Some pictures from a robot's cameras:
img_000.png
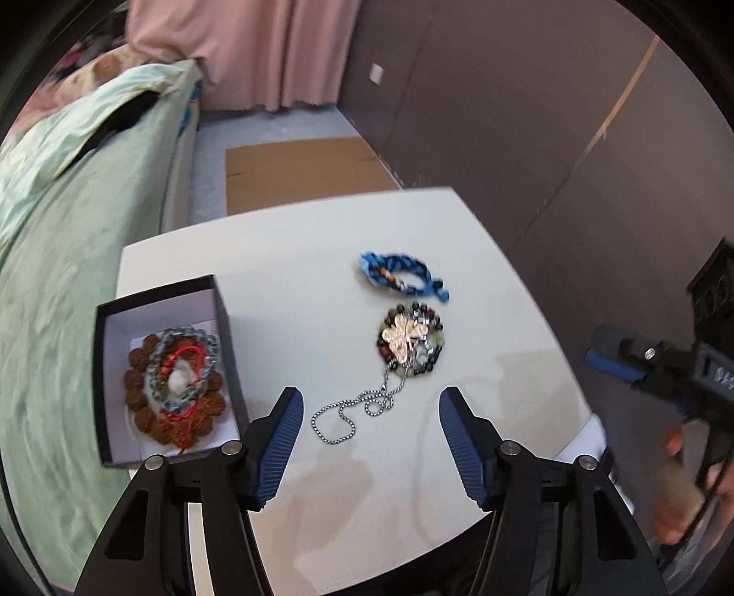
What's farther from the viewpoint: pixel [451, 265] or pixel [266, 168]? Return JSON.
{"answer": "pixel [266, 168]"}
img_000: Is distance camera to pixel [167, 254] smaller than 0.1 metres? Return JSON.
{"answer": false}
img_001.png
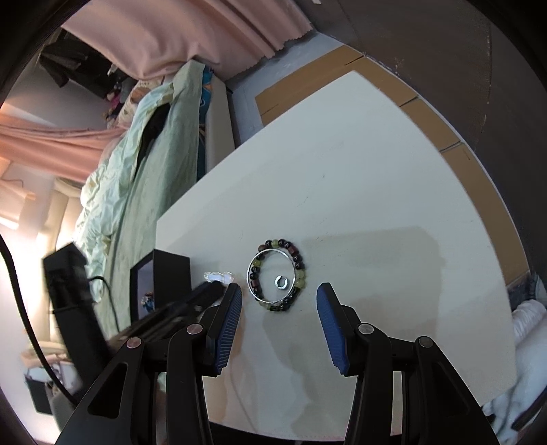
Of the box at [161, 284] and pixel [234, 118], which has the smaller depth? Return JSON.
{"answer": "box at [161, 284]"}
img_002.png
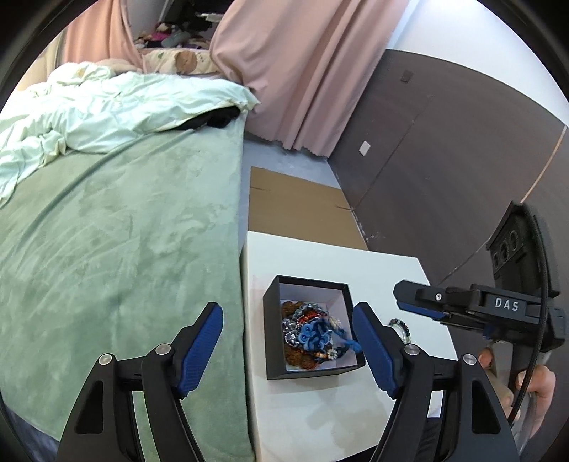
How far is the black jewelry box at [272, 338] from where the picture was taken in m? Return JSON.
{"answer_m": 0.232}
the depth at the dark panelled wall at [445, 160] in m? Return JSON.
{"answer_m": 0.741}
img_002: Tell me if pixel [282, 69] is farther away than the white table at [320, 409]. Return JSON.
{"answer": true}
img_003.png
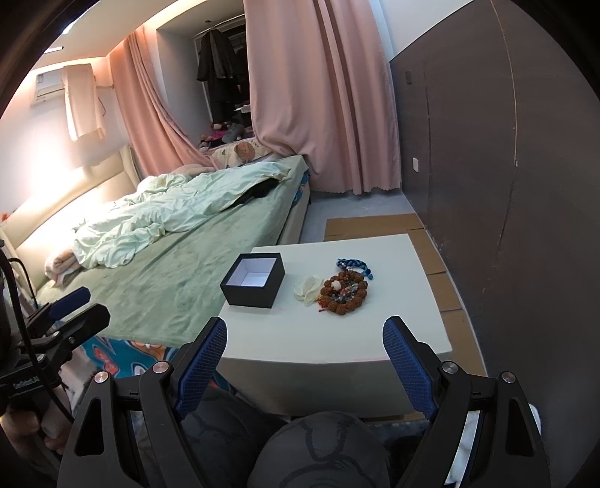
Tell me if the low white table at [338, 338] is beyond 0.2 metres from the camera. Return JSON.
{"answer": true}
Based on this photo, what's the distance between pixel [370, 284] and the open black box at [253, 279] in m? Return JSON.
{"answer_m": 0.272}
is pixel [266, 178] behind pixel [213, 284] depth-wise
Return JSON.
{"answer": true}
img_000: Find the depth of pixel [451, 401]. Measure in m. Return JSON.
{"answer_m": 0.103}
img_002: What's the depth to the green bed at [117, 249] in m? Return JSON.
{"answer_m": 0.251}
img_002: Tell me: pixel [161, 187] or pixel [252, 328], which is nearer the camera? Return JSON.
{"answer": "pixel [252, 328]"}
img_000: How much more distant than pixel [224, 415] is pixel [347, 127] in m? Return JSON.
{"answer_m": 1.108}
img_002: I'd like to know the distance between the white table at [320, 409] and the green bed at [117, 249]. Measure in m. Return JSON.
{"answer_m": 0.353}
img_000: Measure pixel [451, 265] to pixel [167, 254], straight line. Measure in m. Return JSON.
{"answer_m": 0.307}
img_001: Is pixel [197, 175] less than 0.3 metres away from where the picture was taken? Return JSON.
{"answer": false}
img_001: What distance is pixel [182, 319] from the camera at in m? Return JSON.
{"answer_m": 0.134}
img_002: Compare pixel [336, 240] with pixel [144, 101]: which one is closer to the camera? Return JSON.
{"answer": "pixel [144, 101]"}
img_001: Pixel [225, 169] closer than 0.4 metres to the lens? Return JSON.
{"answer": true}
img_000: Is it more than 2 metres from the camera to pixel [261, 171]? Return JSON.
{"answer": false}
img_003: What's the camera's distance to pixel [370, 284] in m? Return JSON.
{"answer_m": 0.463}
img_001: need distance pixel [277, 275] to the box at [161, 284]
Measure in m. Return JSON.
{"answer_m": 0.151}
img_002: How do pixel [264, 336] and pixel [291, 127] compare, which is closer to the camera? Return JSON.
{"answer": "pixel [264, 336]"}
